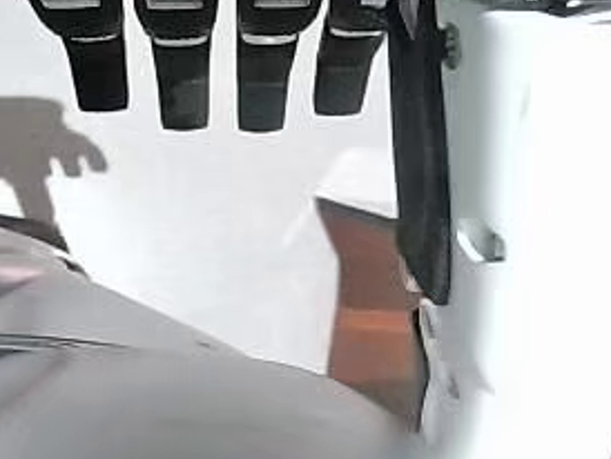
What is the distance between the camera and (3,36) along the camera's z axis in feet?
1.674

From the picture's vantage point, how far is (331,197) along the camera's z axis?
0.630 metres

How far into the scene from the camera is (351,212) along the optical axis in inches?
24.86

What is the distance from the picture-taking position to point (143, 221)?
0.555 meters

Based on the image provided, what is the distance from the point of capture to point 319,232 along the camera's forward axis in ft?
2.051

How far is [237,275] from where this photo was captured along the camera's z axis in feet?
1.936

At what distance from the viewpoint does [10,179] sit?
0.515 meters

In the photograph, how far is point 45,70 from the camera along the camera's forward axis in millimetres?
524
